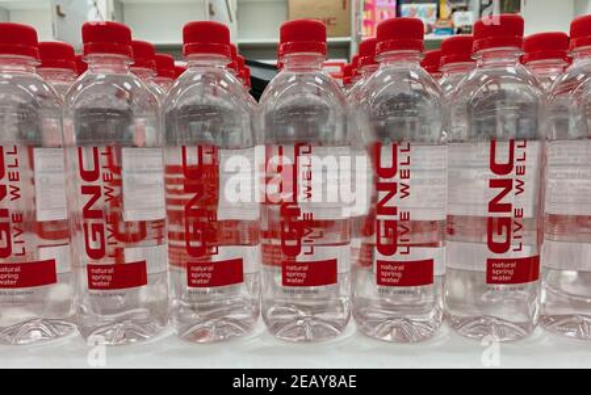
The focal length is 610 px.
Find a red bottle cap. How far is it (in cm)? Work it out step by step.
Location: (498, 32)
Opposite edges: (474, 38), (523, 25)
Size in pixels = √((523 − 474)² + (38 − 25)²) = 51 px
Actual size ≈ 3.2 cm
Depth = focal length × actual size / size in pixels = 610 × 3.2 / 51 = 38.3 cm
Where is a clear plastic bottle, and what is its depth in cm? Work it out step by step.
Location: (495, 190)
Opposite edges: (490, 337), (501, 15)
Size in pixels = √((501 − 490)² + (337 − 15)²) = 322 px
Actual size ≈ 21.2 cm
Depth = focal length × actual size / size in pixels = 610 × 21.2 / 322 = 40.2 cm
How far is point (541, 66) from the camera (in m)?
0.465
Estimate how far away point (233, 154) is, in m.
0.404
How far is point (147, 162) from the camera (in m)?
0.398
